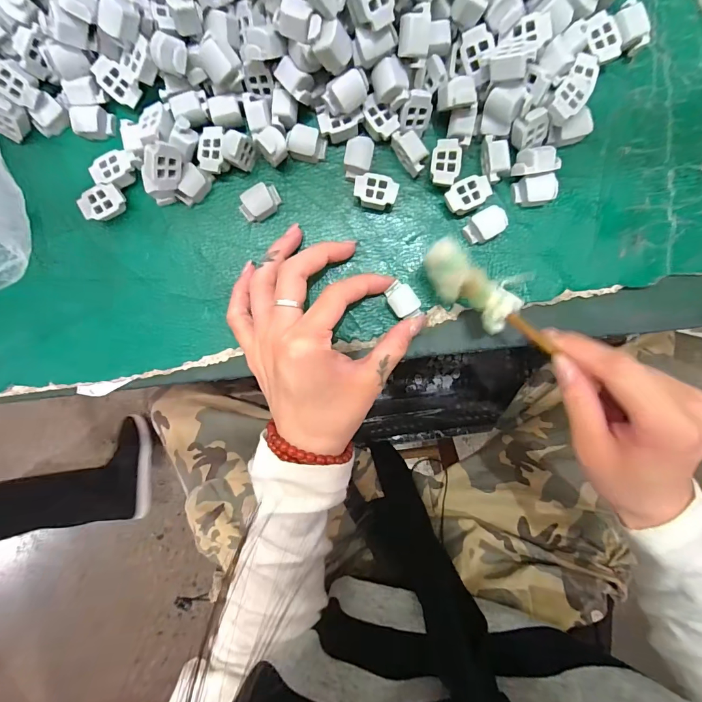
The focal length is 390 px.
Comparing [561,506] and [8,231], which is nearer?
[8,231]

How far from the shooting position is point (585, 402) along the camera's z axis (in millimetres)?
215

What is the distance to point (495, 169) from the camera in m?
0.236

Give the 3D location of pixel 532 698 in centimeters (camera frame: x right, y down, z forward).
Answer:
(12.7, 24.3, 27.0)

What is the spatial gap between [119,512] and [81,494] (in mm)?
118

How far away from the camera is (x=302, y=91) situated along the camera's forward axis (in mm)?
231

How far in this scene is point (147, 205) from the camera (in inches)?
10.29

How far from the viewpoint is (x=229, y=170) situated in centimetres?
25.8

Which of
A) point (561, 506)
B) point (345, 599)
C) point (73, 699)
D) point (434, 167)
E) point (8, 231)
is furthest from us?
point (73, 699)

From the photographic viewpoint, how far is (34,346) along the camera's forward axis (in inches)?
10.79

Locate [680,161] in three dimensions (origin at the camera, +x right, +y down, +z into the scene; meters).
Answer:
(0.209, -0.120, 0.245)

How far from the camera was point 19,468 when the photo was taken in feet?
3.784

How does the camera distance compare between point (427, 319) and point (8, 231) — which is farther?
point (427, 319)

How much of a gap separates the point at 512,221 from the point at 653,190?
3.52 inches

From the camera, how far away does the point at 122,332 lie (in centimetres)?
27.5

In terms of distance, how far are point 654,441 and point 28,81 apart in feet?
1.353

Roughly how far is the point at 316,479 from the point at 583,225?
235 mm

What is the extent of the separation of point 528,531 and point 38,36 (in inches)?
23.06

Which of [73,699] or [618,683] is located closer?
[618,683]

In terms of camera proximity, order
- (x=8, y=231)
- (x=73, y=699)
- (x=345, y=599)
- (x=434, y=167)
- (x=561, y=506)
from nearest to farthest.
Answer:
1. (x=8, y=231)
2. (x=434, y=167)
3. (x=345, y=599)
4. (x=561, y=506)
5. (x=73, y=699)

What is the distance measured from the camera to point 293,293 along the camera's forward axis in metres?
0.227

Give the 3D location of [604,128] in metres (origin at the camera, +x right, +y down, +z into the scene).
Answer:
(0.161, -0.142, 0.245)

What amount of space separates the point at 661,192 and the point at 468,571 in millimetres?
372
